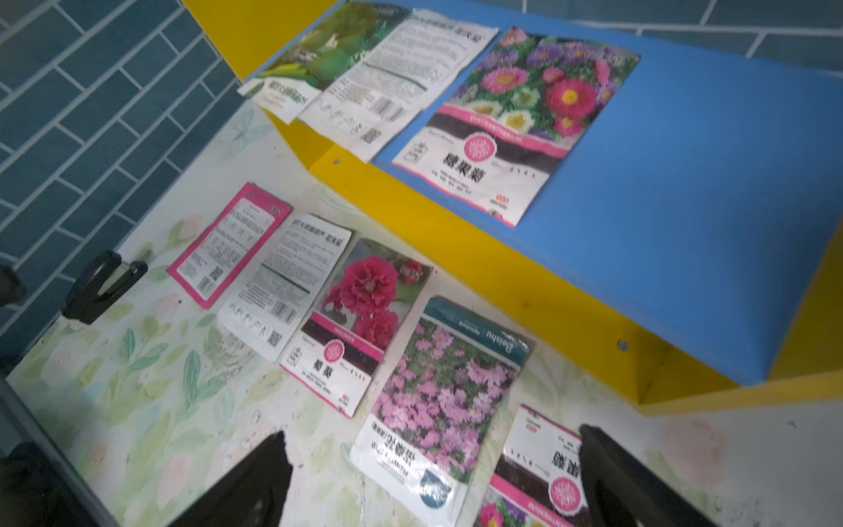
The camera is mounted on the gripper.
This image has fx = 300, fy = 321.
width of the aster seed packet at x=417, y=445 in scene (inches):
4
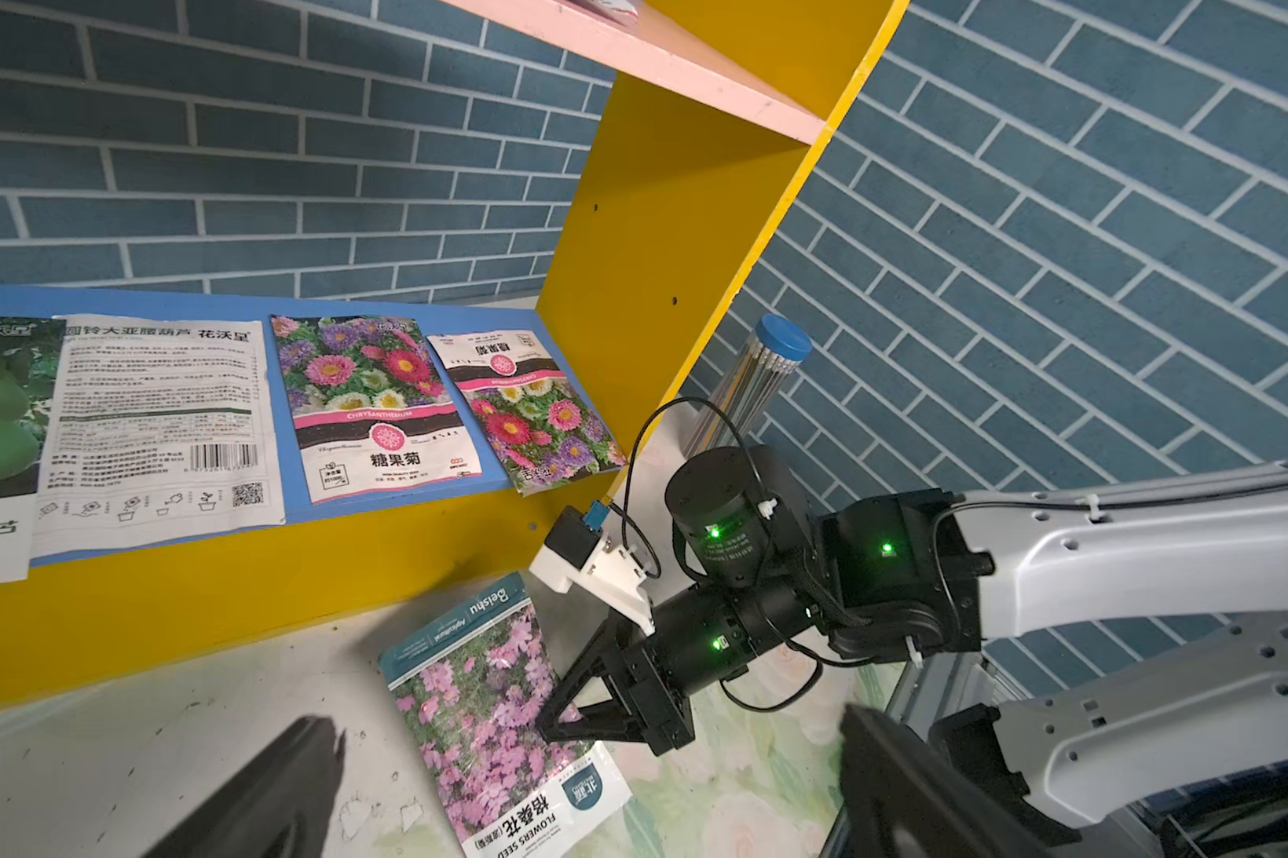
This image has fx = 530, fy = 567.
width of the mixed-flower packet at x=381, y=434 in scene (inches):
4
